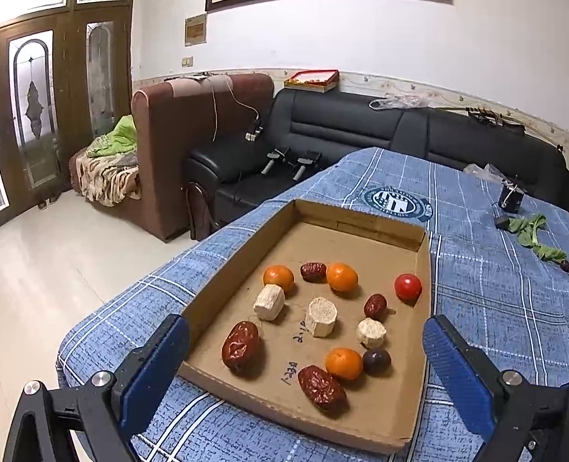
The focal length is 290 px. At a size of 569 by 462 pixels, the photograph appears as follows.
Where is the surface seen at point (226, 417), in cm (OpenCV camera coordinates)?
(-4.7, 14.1, 18.1)

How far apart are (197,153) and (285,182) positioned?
521mm

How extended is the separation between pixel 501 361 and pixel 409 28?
175.2 centimetres

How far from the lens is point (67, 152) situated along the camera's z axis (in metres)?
2.395

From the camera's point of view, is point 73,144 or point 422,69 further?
point 73,144

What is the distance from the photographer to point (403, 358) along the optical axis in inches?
9.28

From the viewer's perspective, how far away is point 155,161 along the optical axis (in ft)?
4.576

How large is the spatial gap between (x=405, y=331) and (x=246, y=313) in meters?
0.166

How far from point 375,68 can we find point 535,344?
1717 mm

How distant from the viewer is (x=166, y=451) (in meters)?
0.147

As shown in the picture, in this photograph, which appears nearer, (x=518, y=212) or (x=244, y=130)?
(x=518, y=212)

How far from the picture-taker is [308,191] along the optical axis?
529 mm

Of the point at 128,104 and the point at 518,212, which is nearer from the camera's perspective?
the point at 518,212

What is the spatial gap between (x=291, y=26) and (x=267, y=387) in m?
2.099

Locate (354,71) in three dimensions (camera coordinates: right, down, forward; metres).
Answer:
(0.421, -1.010, 1.568)

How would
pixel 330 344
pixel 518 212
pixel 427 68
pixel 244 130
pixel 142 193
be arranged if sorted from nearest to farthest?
pixel 330 344
pixel 518 212
pixel 427 68
pixel 142 193
pixel 244 130

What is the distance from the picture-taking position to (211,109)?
59.60 inches

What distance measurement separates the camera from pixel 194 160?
1.477 m

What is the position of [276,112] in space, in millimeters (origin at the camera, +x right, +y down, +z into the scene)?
(-57, -740, 1695)

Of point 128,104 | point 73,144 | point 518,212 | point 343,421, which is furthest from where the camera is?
point 128,104

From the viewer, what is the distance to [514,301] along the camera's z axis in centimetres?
28.8

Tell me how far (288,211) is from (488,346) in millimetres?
322

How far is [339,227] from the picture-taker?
42.3 centimetres
